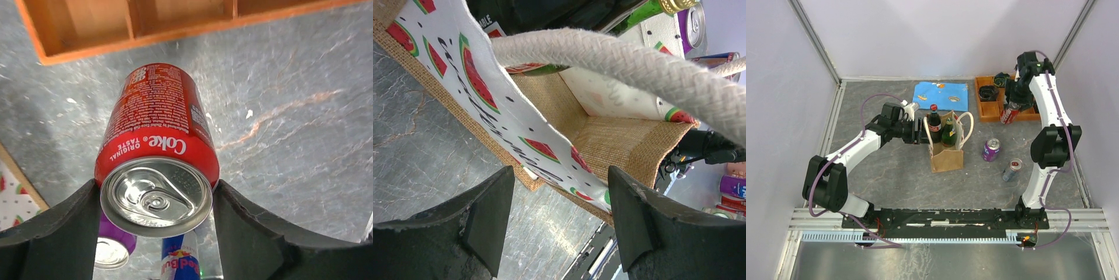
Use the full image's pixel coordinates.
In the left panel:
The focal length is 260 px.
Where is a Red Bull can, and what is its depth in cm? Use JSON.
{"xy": [180, 270], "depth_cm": 32.1}
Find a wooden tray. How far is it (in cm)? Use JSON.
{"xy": [82, 28], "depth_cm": 25.5}
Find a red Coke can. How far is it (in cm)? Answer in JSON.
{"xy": [156, 144], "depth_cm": 11.1}
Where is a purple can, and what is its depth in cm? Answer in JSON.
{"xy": [112, 251], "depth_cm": 26.6}
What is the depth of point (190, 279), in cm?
31.5
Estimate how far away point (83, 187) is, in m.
0.13
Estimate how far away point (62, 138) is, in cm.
33.0
